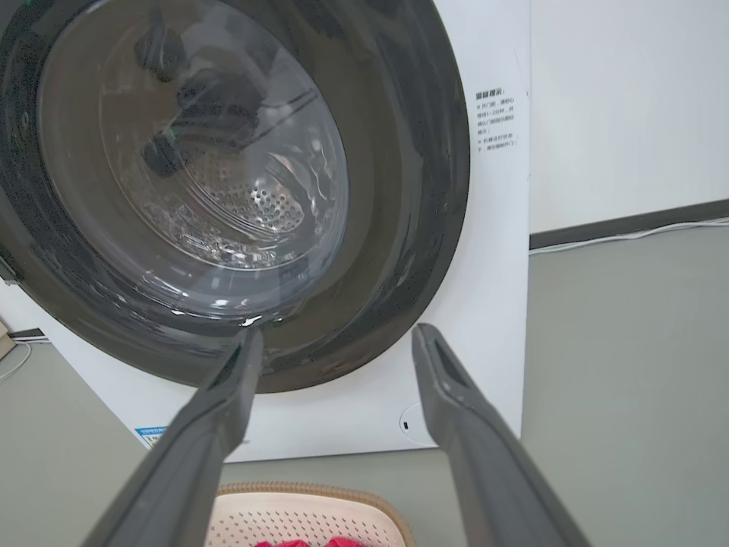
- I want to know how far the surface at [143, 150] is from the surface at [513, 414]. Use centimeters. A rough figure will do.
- It's about 56 cm.
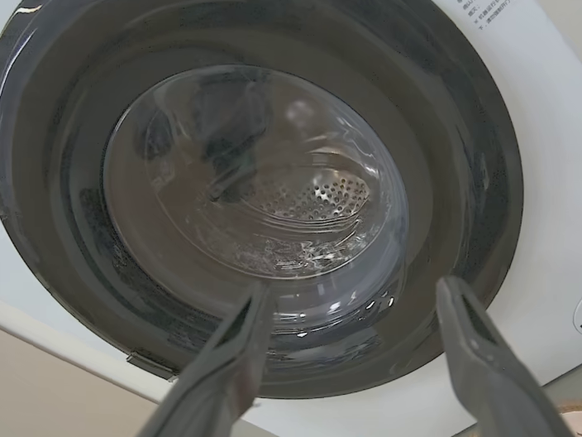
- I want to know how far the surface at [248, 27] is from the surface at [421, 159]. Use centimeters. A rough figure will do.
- It's about 17 cm.
